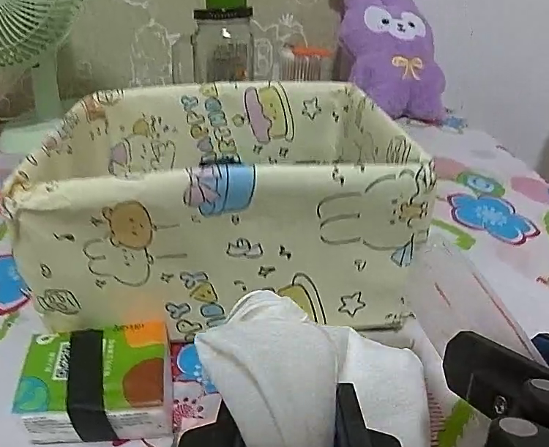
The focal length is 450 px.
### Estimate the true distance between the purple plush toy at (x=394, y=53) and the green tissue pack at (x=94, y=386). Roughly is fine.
533 mm.

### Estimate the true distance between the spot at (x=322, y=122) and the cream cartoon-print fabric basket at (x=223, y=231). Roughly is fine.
161 mm.

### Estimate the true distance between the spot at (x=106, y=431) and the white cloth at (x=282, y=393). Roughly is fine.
116 mm.

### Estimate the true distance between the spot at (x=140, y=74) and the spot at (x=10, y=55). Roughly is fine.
250 mm.

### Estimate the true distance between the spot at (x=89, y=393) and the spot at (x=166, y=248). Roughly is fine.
71 mm.

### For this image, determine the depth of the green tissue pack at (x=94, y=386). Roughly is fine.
173 mm.

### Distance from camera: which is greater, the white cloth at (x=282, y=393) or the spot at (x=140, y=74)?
The spot at (x=140, y=74).

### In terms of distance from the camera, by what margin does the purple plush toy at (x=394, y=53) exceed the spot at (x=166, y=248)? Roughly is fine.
360 mm.

